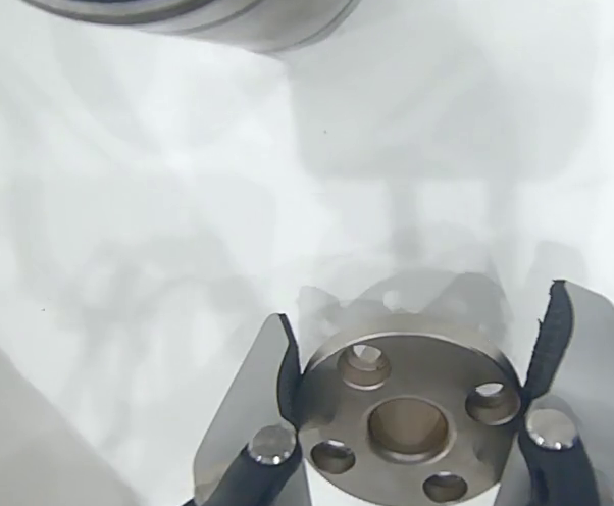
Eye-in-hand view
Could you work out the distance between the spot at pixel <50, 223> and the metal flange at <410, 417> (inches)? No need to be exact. It comes to 4 in.
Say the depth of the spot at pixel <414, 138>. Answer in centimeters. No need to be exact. The depth is 12 cm.
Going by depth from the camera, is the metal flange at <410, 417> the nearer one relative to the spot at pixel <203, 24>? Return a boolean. false
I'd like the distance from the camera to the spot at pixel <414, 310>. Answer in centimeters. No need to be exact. It's about 14 cm away.
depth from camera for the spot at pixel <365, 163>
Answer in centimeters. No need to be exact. 13 cm.
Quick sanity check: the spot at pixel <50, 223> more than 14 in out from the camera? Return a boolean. false
